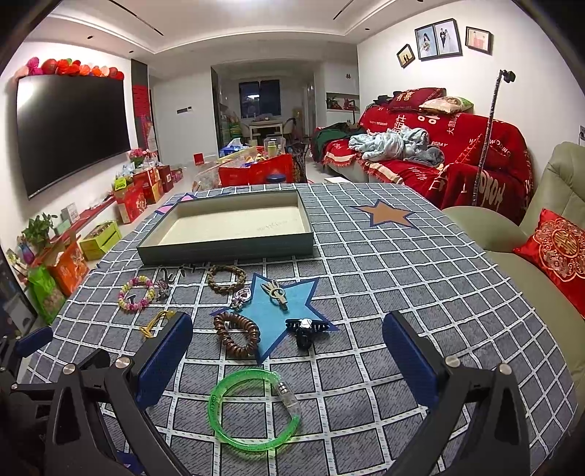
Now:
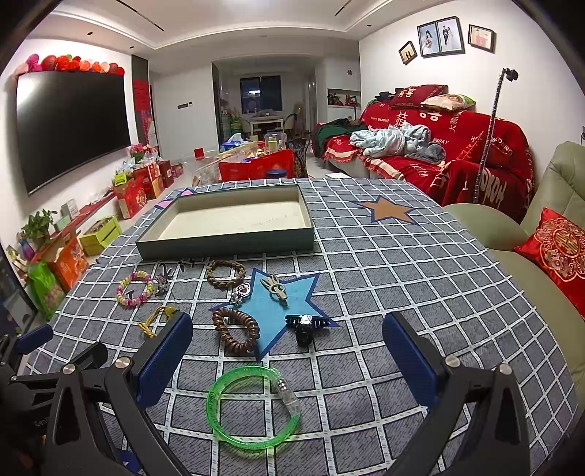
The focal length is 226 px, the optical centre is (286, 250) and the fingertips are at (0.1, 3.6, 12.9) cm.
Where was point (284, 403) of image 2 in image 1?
[284, 405]
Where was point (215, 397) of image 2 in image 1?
[216, 399]
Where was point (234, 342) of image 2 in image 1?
[235, 346]
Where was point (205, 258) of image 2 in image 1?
[206, 263]
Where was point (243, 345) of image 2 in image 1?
[244, 349]
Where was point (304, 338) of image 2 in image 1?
[304, 342]
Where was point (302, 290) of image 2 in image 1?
[302, 294]
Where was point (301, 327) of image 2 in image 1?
[301, 331]
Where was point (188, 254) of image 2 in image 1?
[188, 259]
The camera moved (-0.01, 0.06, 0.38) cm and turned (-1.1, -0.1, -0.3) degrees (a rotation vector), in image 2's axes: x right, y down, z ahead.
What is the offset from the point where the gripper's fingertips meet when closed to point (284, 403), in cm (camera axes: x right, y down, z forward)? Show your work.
Match in image 1: (284, 405)
Lens distortion: too large to triangulate
Depth by eye ≈ 15.2 cm
Right of the camera ≈ -0.2 cm
Down from the camera ≈ 12.4 cm
Offset = (right, down, depth) - fingertips = (-0.2, 12.4, 15.2) - (0.1, 3.6, 12.9) = (-0.3, 8.8, 2.3) cm
Between the fingers? no
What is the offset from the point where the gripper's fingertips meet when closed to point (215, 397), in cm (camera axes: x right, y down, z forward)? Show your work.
Match in image 1: (216, 399)
Lens distortion: too large to triangulate
Depth by eye ≈ 15.2 cm
Right of the camera ≈ -5.9 cm
Down from the camera ≈ 12.2 cm
Offset = (right, down, depth) - fingertips = (-5.9, 12.2, 15.2) - (0.1, 3.6, 12.9) = (-6.0, 8.6, 2.3) cm
Between the fingers? no
